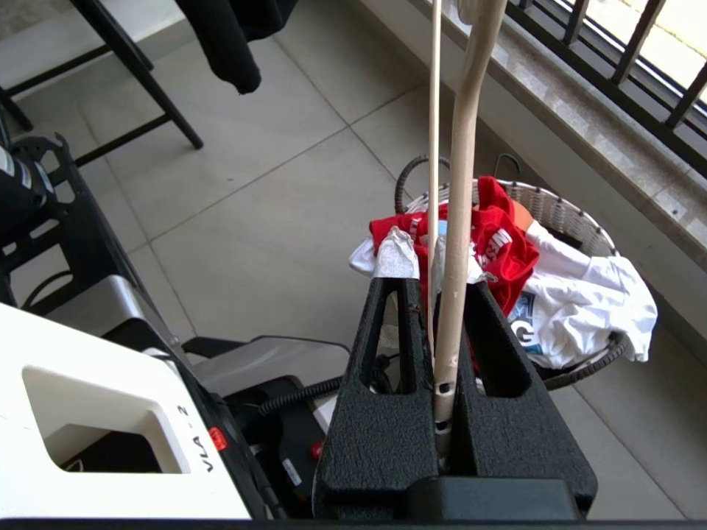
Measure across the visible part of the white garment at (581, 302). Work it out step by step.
Real size ≈ 17.6 cm
Edges: (524, 291), (655, 317)
Size in pixels = √((655 − 524)² + (317 − 291)²) = 134 px
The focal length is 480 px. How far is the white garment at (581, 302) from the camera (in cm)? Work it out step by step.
Depth = focal length × real size / size in pixels = 480 × 17.6 / 134 = 63.0 cm
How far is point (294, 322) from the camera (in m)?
1.066
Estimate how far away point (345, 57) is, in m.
1.384
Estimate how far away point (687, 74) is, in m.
0.775
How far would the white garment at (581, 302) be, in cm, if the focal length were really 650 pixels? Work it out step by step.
Depth = focal length × real size / size in pixels = 650 × 17.6 / 134 = 85.4 cm
